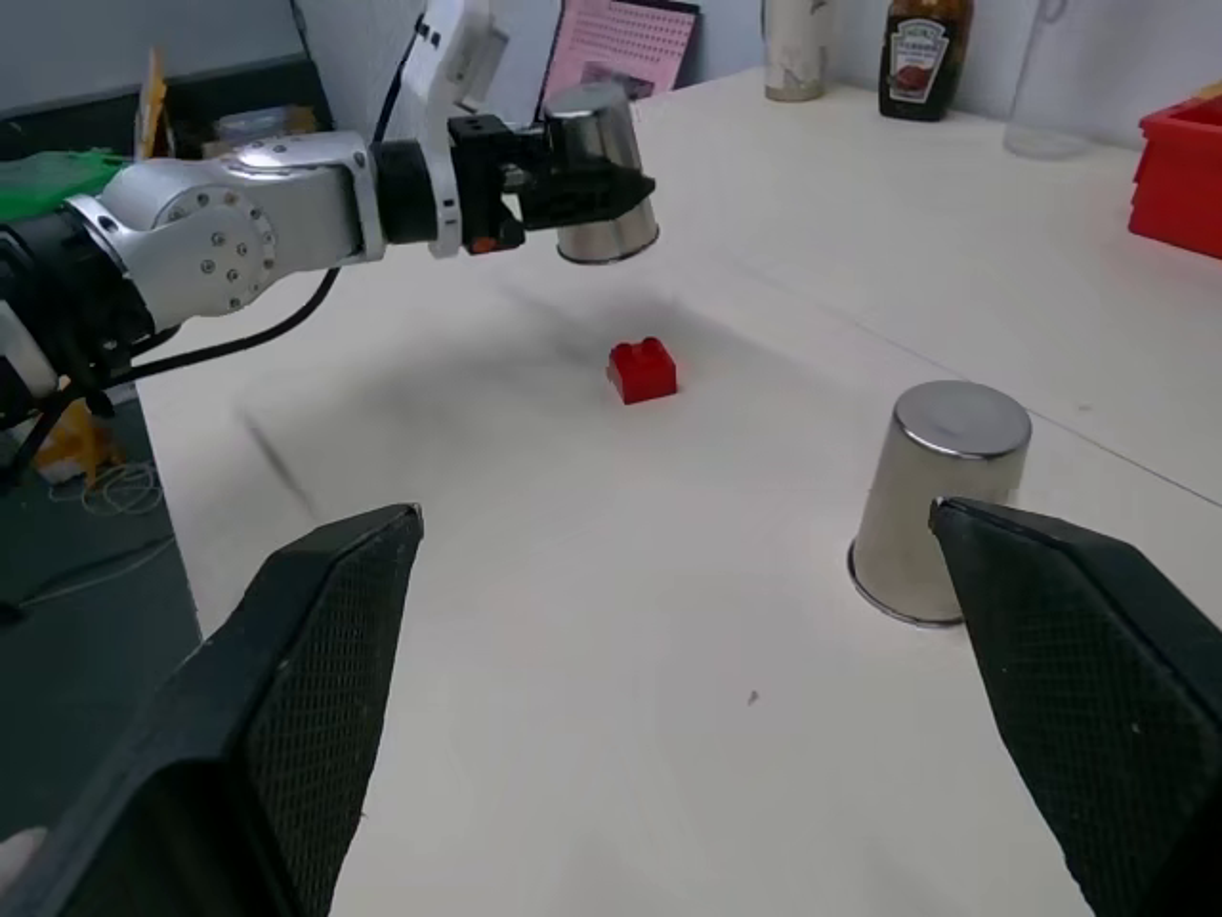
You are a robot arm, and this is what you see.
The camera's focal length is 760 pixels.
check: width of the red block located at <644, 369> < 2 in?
yep
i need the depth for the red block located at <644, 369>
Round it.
Close to 16 in.
